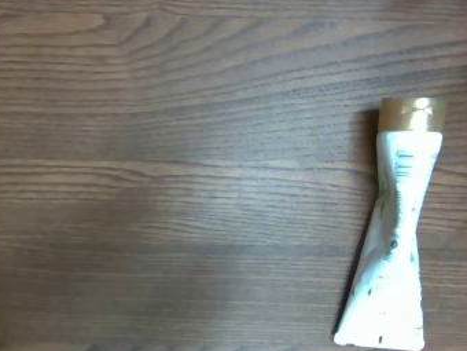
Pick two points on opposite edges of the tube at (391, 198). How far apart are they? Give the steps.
Physical size ~ 20.4 cm
Edge pixels: (378, 348), (401, 98)
Apparent size = sqrt((401 - 378)**2 + (348 - 98)**2) = 251 px
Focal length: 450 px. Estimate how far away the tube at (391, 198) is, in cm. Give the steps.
Depth = focal length * physical size / apparent size = 450 * 20.4 / 251 = 36.6 cm
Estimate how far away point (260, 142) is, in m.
0.387
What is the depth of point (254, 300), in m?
0.398
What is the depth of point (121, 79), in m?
0.382
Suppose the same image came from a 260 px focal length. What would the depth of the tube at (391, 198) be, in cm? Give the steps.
Depth = focal length * physical size / apparent size = 260 * 20.4 / 251 = 21.1 cm
